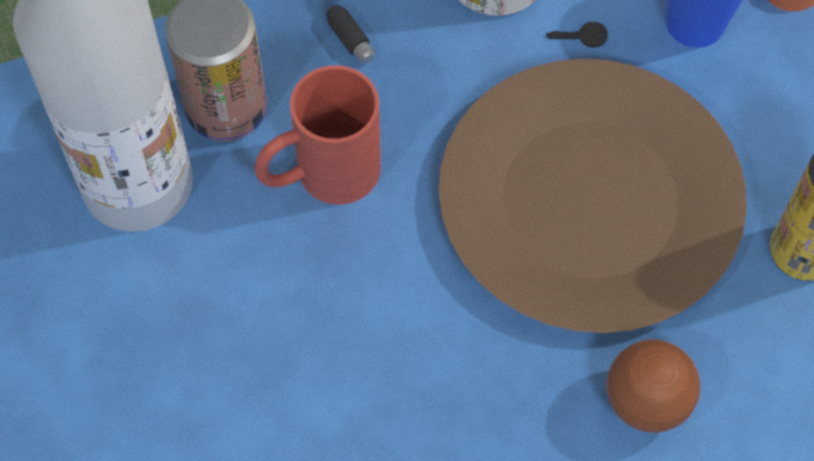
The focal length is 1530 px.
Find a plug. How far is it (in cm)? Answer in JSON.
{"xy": [349, 34], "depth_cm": 124.5}
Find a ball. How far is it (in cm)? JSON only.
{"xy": [653, 386], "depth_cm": 106.7}
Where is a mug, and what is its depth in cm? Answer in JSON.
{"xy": [332, 116], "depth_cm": 119.9}
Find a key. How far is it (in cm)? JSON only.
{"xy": [584, 35], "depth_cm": 126.4}
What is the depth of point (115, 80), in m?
0.998
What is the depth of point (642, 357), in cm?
107.7
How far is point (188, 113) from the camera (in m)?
1.204
